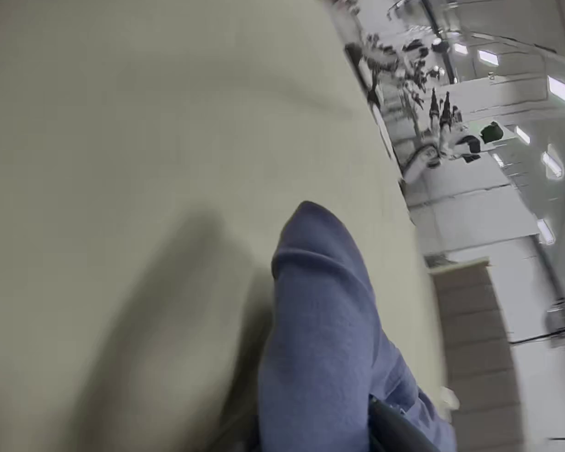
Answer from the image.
Operator: What's the as-the-crow-flies distance from the spot at pixel (x=517, y=108) to the spot at pixel (x=459, y=137), in centimeters? No need to be exact. Just the number.
Robot: 425
Operator: Between the spot at pixel (x=459, y=137) and the spot at pixel (x=505, y=182), which is further from where the shot was taken?
Robot: spot at pixel (x=505, y=182)
Operator: Please report the distance between the lens and the spot at pixel (x=237, y=180). I need it in centimeters. No need to be exact. Just the number.
Robot: 14
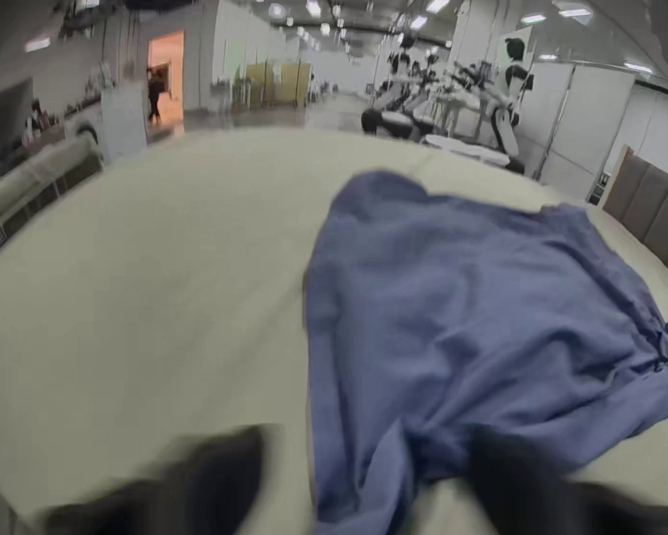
Operator: What's the as-the-crow-flies distance from the spot at pixel (x=406, y=293) to the spot at pixel (x=285, y=109), in centimeters? No need to be exact. Just the number.
Robot: 699
Operator: Between the spot at pixel (x=502, y=184) and the spot at pixel (x=492, y=278), which is further from where the shot was taken?
Robot: spot at pixel (x=502, y=184)
Operator: Please report the distance between the lens and the spot at pixel (x=406, y=293). I need it in centimeters. No need to be exact. Just the number.
Robot: 22
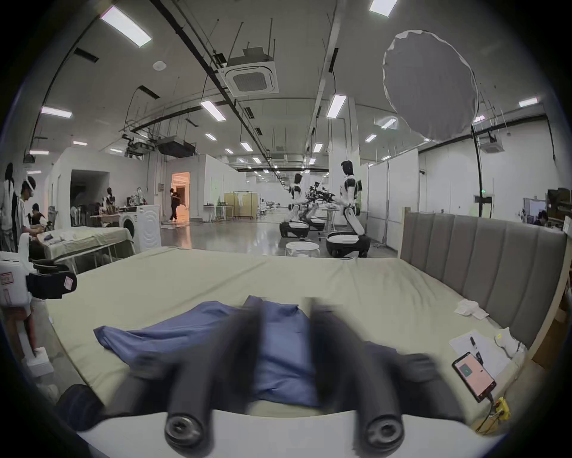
Operator: What's the as-the-crow-flies distance from the spot at pixel (x=353, y=196) to the spot at pixel (x=384, y=108), in centimeters? No need to be exact. Just the number.
Robot: 619
Operator: Between the spot at pixel (x=377, y=297) and the spot at pixel (x=215, y=150), which is further from where the shot was taken?
Robot: spot at pixel (x=215, y=150)
Operator: Please report the distance between the lens and the spot at pixel (x=287, y=115). I need it in centimeters. No need to be exact. Just the number.
Robot: 641
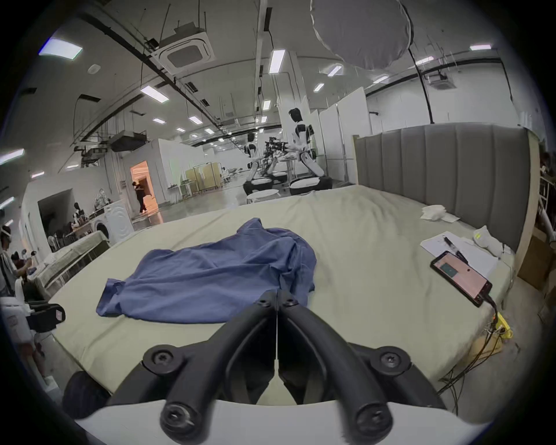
Operator: What's the as-the-crow-flies distance from the spot at pixel (x=208, y=321) to the spot at pixel (x=316, y=229), in centimeters? No need to be exact. Just the number.
Robot: 43
Operator: Between the spot at pixel (x=316, y=229) and the spot at pixel (x=138, y=206), which is further from where the shot was taken?
Robot: spot at pixel (x=138, y=206)
Operator: Please report the distance between the lens and the spot at pixel (x=208, y=321). I need it in centimeters. No need to be exact. Just the number.
Robot: 25
